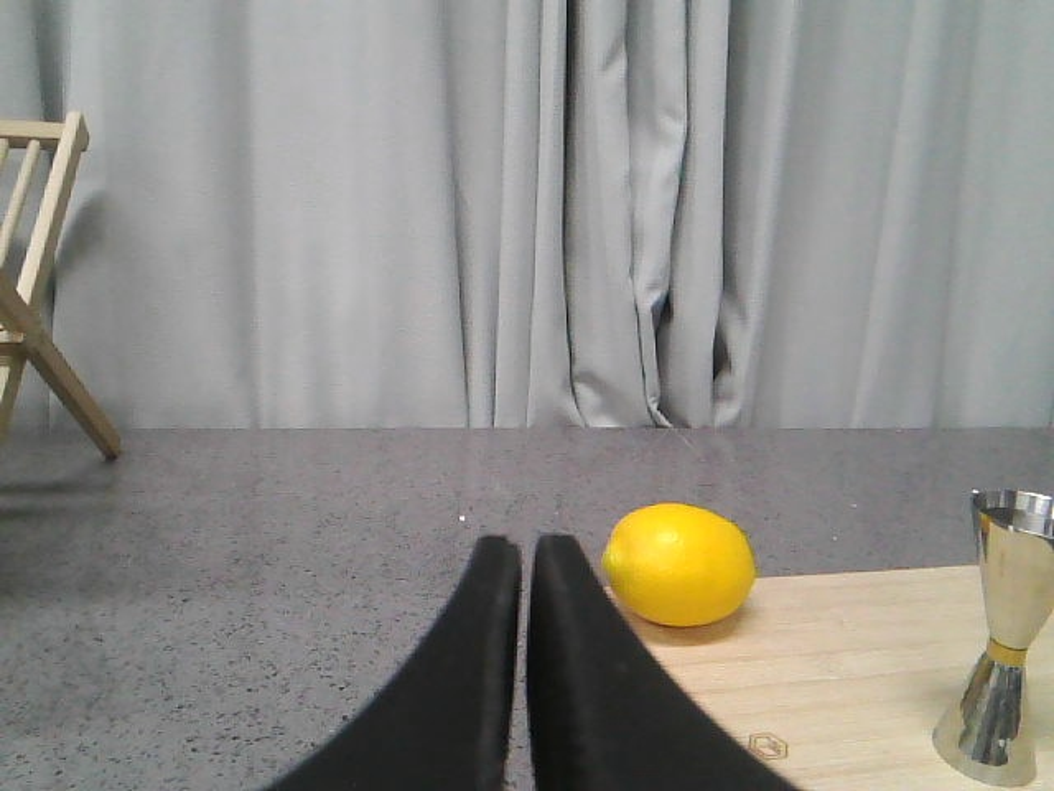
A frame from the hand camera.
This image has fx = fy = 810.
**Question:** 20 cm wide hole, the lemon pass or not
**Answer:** Yes.

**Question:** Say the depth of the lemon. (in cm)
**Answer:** 41.2 cm.

